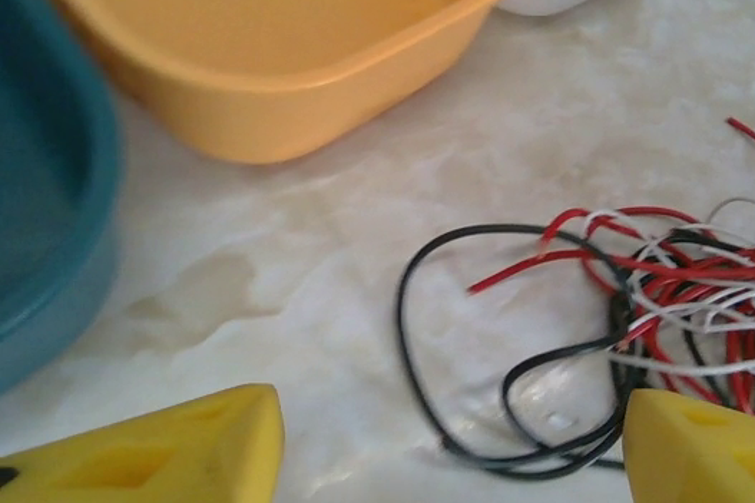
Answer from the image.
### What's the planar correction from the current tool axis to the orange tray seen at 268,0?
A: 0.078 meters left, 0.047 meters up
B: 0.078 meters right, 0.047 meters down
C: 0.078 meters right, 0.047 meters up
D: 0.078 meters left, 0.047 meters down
A

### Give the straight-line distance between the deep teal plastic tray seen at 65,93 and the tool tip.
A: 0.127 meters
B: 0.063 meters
A

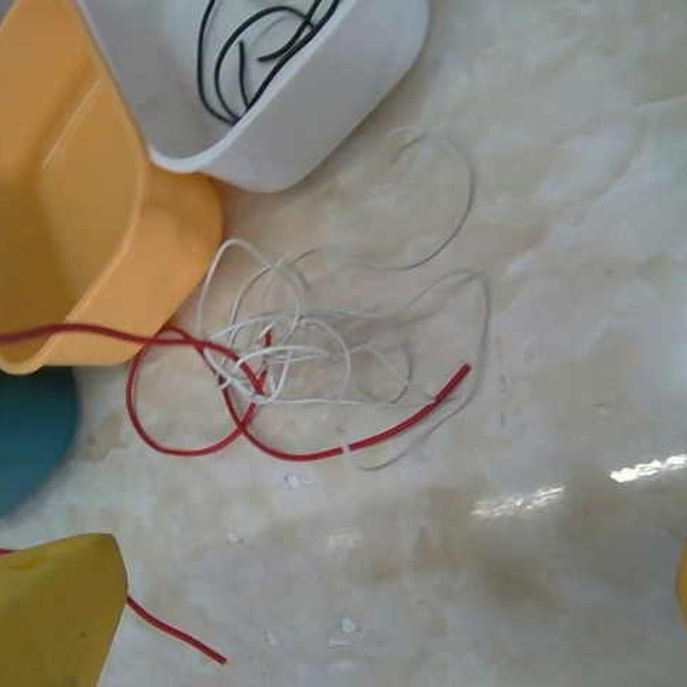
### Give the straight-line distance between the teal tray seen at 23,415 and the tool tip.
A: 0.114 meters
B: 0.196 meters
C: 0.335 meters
C

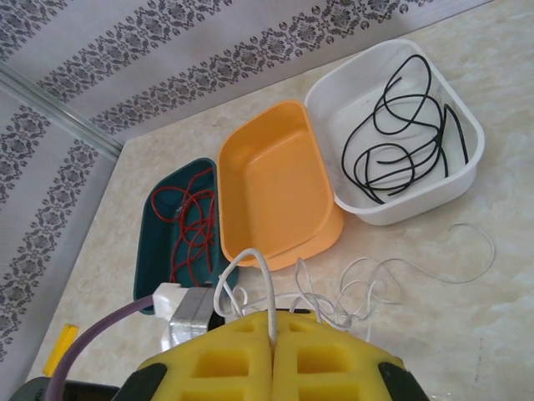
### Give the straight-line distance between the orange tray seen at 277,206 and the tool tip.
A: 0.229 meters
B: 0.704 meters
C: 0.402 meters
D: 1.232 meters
C

